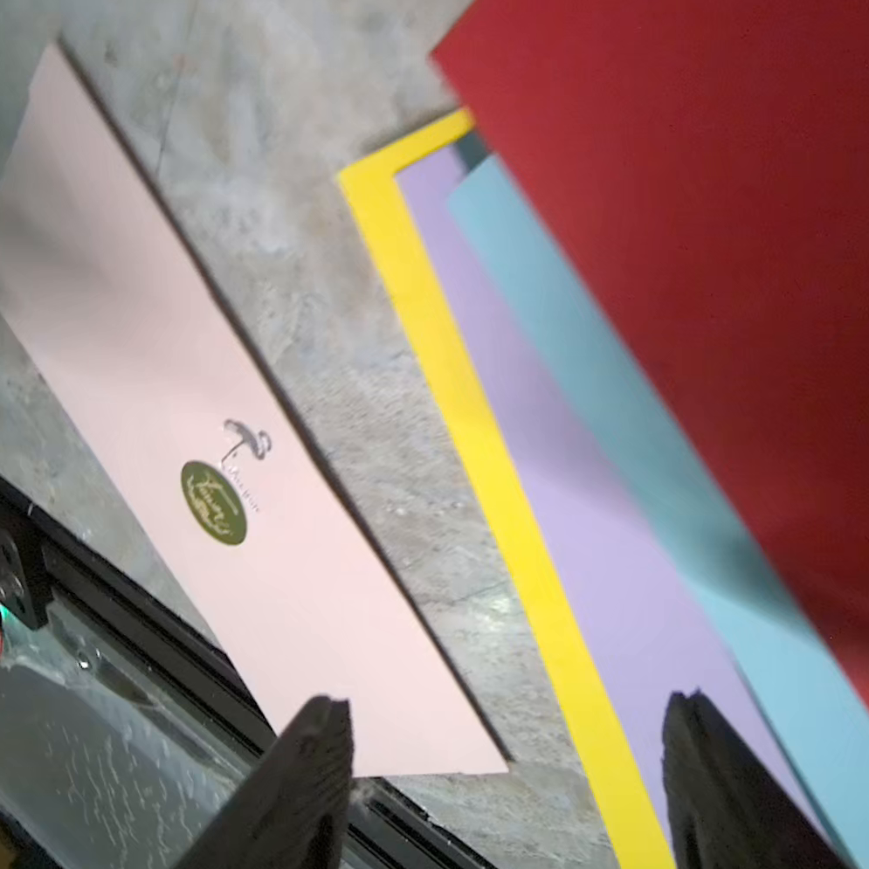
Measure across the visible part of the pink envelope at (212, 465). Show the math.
True size: about 21.8 cm
Edges: (11, 151), (410, 774)
Size in the image = sqrt((410 - 11)^2 + (774 - 151)^2) = 740 px
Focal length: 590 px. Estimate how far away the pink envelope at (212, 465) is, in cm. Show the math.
Depth = focal length * true size / size in the image = 590 * 21.8 / 740 = 17.4 cm
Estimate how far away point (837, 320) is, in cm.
9.1
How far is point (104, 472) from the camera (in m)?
0.215
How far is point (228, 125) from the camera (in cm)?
12.9
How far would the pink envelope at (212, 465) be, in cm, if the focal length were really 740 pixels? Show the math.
Depth = focal length * true size / size in the image = 740 * 21.8 / 740 = 21.8 cm
